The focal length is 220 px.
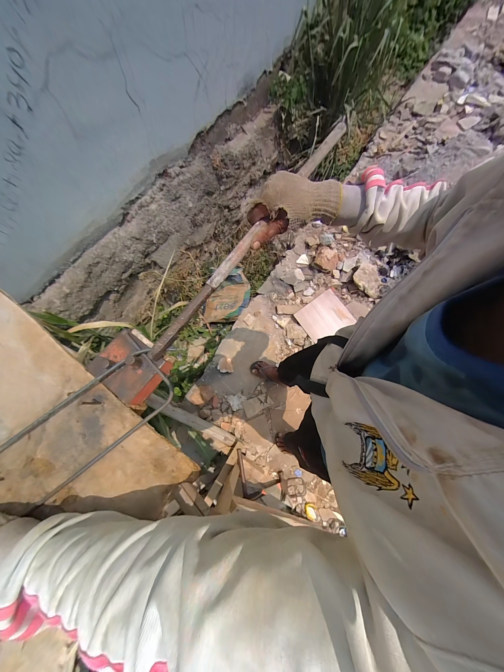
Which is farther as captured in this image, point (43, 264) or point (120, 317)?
point (120, 317)

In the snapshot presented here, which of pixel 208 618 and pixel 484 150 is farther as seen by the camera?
pixel 484 150

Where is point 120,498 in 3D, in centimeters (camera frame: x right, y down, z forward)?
(-19.2, 23.7, 32.5)

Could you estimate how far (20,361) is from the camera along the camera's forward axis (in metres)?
0.372

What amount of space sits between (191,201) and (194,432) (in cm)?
140.3

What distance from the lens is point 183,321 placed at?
353 millimetres

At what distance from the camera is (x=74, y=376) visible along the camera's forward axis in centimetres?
37.1

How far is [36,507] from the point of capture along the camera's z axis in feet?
1.035

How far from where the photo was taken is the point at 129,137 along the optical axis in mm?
1013

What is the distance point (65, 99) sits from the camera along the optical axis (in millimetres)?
778

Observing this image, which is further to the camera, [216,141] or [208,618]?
[216,141]

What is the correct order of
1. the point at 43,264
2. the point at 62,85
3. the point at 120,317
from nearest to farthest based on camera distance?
the point at 62,85, the point at 43,264, the point at 120,317

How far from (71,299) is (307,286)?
1376 millimetres

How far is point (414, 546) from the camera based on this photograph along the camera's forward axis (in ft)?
0.381

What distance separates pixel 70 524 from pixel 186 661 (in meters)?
0.222

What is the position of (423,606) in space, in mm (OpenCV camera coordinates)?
(75, 118, 97)

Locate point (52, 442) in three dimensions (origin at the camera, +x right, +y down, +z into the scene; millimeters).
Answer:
(-307, 164, 342)

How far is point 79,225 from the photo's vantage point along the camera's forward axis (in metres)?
1.047

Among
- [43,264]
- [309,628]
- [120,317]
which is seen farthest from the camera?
[120,317]

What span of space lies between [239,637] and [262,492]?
117.1 cm

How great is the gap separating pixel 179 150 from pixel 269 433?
1.685 metres

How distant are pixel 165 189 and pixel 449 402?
1.598m

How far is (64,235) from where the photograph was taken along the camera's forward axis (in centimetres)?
101.8
